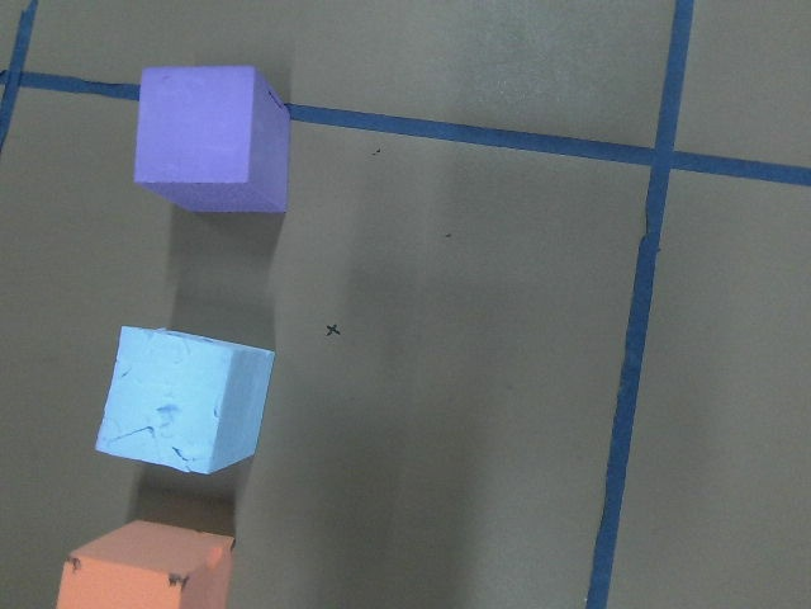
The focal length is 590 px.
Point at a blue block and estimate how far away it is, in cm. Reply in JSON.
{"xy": [184, 409], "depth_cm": 28.1}
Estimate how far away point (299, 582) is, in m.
0.33
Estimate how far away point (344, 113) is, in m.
0.35
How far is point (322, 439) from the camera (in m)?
0.33
